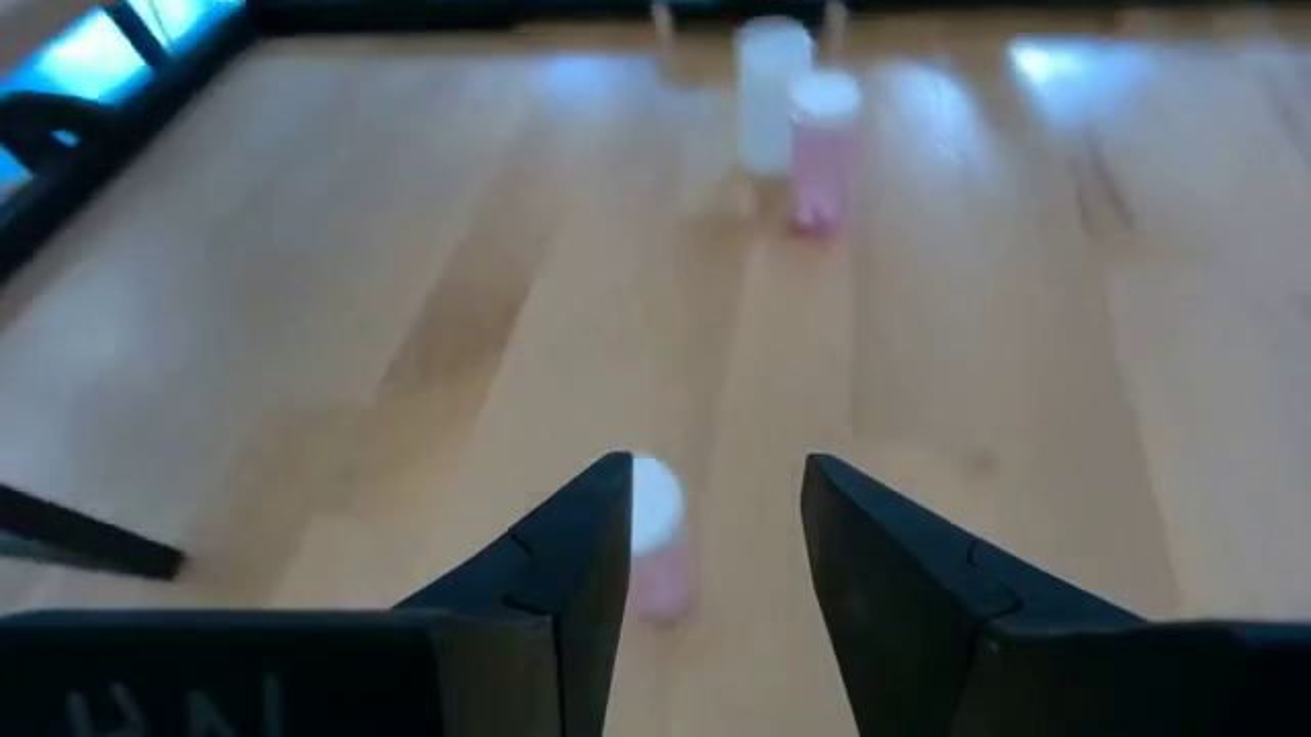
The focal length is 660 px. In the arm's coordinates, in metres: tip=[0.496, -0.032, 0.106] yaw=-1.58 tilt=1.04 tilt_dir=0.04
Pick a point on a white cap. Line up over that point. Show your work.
White cap: at (654, 527)
Going straight down, the gripper lands at: (733, 675)
Offset right in the image ≈ -0.016 m
Offset up in the image ≈ 0.018 m
Image right, in the arm's axes = (cos(yaw), sin(yaw)) = (cos(-1.58), sin(-1.58)) = (-0.009, -1.000)
Image up, in the arm's axes = (-sin(yaw), cos(yaw)) = (1.000, -0.009)
Move = offset right · image right + offset up · image up = -0.016 · (-0.009, -1.000) + 0.018 · (1.000, -0.009) = (0.018, 0.016) m
New position = tip + move = (0.496, -0.032) + (0.018, 0.016) = (0.514, -0.016) m
Length of the move = √(0.018² + 0.016²) = 0.024 m
Lined up to begin with (within 0.02 m)? 0.024 ≥ 0.02, so no
